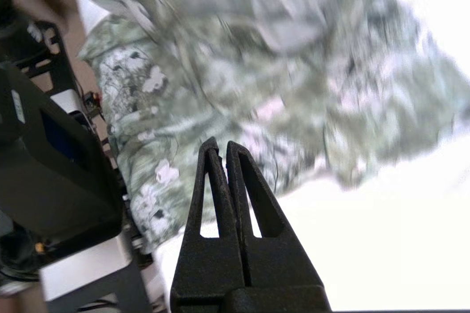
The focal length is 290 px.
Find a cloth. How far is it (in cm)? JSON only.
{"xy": [319, 81], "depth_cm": 36.7}
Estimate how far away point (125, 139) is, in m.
0.497
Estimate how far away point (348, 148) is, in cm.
34.0
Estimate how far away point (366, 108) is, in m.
0.338
